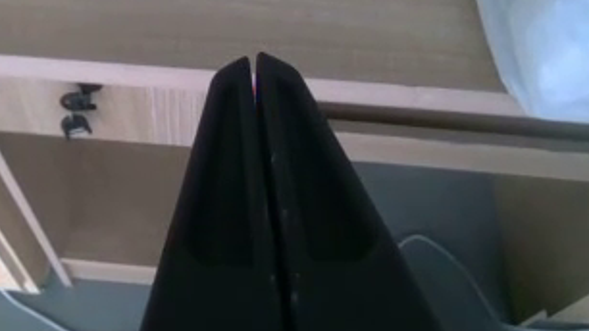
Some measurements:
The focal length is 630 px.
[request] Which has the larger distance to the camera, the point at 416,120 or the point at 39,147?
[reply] the point at 39,147
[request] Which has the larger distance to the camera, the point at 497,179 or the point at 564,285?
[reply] the point at 497,179
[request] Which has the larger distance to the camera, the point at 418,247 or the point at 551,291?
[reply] the point at 418,247
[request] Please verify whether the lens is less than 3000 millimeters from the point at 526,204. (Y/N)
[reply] Y
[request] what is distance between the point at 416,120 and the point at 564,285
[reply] 573 millimeters
